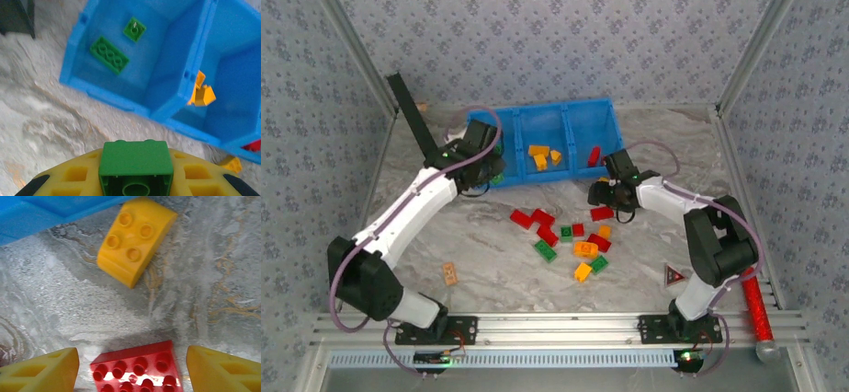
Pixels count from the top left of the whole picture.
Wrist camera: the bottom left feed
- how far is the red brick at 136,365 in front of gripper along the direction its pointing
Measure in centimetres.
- 1.1 centimetres
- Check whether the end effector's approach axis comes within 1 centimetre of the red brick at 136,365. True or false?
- False
